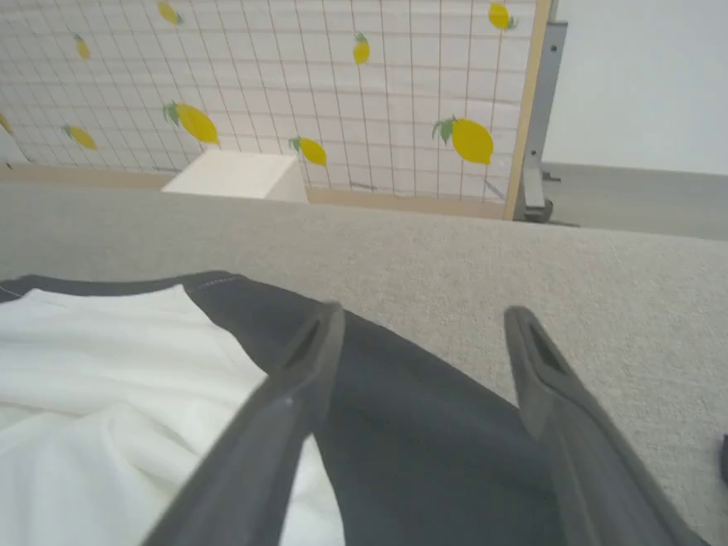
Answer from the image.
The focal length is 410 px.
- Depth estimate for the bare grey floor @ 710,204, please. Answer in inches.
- The camera is 32.9 inches from the bare grey floor @ 710,204.
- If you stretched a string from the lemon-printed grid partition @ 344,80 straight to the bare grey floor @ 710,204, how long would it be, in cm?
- Straight line: 84.4 centimeters.
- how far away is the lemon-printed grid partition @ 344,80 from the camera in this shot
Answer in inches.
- It's 29.0 inches away.
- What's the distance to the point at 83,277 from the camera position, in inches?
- Depth: 12.2 inches.
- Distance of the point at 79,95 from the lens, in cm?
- The camera is 93.9 centimeters from the point at 79,95.
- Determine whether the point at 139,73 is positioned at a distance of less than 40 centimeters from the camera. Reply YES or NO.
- NO
